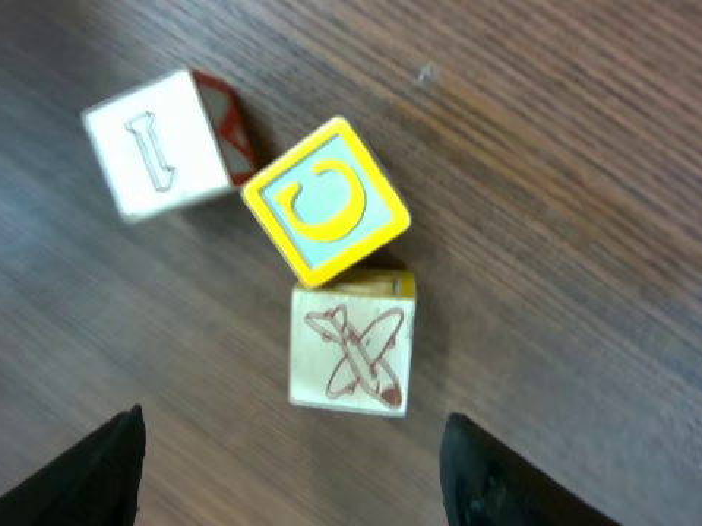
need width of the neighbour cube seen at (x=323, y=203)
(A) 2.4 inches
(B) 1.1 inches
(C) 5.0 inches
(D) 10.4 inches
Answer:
B
